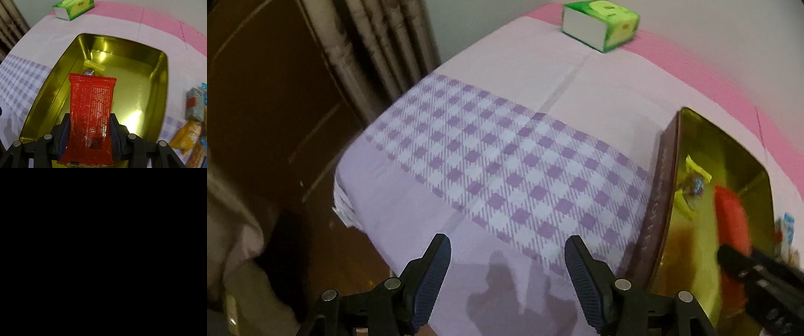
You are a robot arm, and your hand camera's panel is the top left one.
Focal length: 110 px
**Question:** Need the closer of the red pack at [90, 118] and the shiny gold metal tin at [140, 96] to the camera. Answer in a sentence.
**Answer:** Of the red pack at [90, 118] and the shiny gold metal tin at [140, 96], the lower depth value goes to the red pack.

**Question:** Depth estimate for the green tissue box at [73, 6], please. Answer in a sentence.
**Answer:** Along the camera's viewing axis, the green tissue box at [73, 6] is 28.2 cm out.

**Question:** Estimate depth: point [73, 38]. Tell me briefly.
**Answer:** Point [73, 38] lies at roughly 26.0 cm from the camera.

